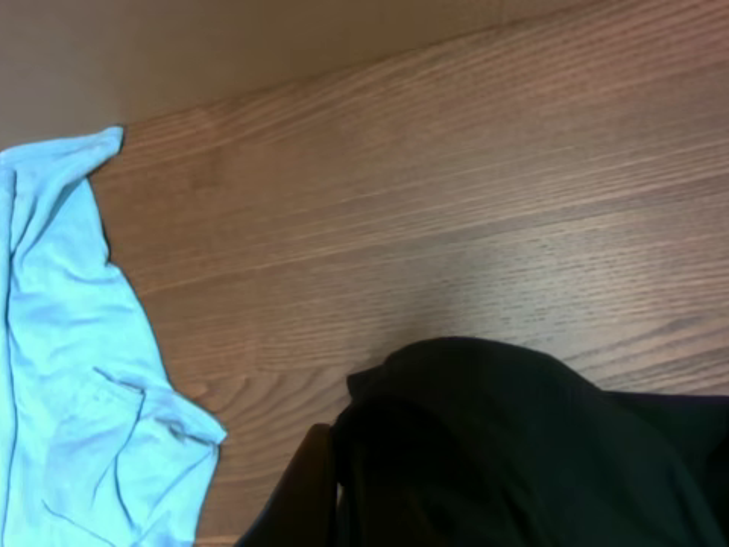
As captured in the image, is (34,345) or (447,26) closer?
(447,26)

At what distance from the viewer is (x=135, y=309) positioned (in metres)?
0.44

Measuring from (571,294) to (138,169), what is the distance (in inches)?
15.68

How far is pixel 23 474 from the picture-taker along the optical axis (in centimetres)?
41.5

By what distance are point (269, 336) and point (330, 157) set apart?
6.37 inches

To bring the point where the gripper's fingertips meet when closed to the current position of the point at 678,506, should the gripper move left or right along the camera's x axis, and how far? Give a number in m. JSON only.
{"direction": "right", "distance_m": 0.190}

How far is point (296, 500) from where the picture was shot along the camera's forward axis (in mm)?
64

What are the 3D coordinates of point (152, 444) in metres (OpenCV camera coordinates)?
(-0.177, 0.143, 0.402)

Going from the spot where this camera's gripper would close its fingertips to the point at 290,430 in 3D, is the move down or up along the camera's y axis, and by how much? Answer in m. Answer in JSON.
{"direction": "down", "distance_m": 0.093}

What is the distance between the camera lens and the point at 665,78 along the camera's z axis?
380 millimetres

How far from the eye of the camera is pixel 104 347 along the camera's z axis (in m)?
0.43

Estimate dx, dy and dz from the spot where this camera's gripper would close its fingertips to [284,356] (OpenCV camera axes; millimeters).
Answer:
(-61, 34, 310)

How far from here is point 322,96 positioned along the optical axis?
436 mm

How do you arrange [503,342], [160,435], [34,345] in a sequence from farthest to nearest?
1. [34,345]
2. [160,435]
3. [503,342]

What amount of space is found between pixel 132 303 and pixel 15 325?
11.8cm

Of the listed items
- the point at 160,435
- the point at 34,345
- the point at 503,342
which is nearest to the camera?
the point at 503,342

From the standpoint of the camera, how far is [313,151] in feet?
1.41

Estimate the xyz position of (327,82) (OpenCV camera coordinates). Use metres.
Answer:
(-0.034, -0.170, 0.437)

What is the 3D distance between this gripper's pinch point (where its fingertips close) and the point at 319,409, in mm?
308

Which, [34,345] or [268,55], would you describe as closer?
[268,55]

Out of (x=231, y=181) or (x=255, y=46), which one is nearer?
(x=255, y=46)

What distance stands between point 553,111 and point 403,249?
160mm

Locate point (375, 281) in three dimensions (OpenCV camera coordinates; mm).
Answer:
(9, 7, 400)

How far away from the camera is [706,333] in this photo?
1.138 feet

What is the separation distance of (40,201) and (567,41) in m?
0.50

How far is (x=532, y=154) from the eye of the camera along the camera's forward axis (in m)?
0.39

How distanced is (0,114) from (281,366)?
0.33 meters
